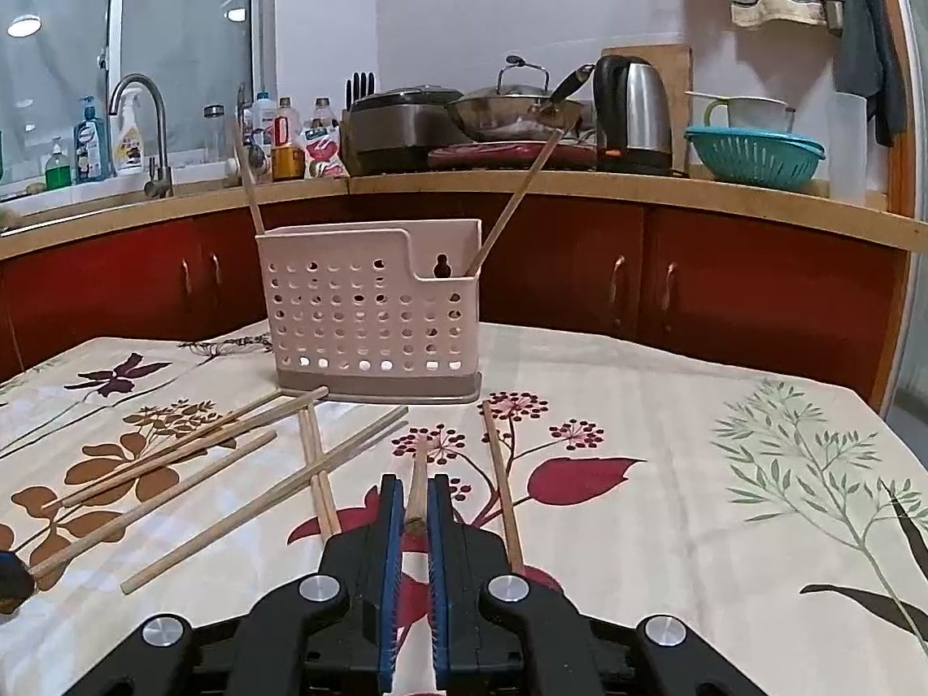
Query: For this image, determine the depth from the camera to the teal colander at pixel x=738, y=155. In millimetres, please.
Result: 726
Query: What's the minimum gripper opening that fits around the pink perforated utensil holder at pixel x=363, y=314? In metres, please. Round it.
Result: 0.18
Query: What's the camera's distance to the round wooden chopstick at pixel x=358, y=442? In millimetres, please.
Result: 367
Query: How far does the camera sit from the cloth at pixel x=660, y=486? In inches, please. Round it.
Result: 12
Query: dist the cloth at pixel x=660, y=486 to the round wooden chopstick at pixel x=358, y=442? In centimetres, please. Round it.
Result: 22
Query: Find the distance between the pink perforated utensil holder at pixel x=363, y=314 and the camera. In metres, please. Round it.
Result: 0.41
